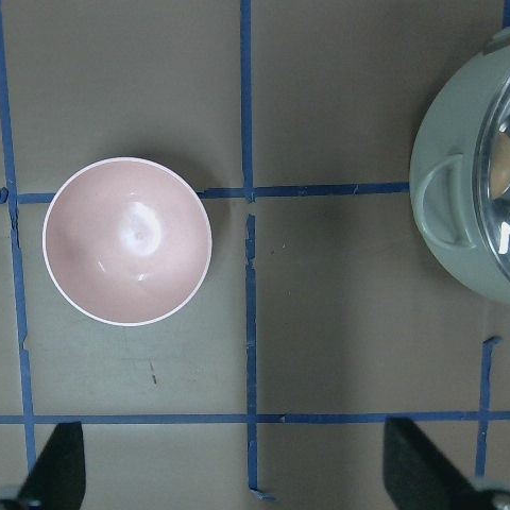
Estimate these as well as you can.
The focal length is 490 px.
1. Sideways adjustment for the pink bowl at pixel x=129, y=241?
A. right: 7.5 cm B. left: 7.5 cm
B.
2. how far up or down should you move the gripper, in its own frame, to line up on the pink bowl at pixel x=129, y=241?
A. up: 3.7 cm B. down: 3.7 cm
A.
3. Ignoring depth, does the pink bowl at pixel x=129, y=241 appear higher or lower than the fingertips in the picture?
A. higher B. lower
A.
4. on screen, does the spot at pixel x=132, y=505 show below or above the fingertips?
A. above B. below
B.
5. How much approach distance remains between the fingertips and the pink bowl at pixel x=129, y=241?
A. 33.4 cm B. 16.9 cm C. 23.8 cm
A.
